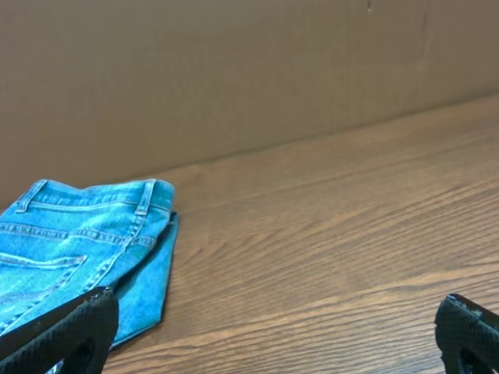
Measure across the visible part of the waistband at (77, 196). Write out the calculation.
Physical size ≈ 19.3 cm
Edges: (21, 196), (173, 196)
Size in pixels = 173 - 21 = 152 px
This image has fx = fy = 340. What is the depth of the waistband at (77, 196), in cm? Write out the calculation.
Distance from the camera = focal length * physical size / size in pixels = 340 * 19.3 / 152 = 43.2 cm
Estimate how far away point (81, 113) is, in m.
0.54
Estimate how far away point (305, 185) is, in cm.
48.6
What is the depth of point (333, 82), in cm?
58.2
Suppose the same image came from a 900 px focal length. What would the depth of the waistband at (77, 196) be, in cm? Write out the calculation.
Distance from the camera = focal length * physical size / size in pixels = 900 * 19.3 / 152 = 114.3 cm
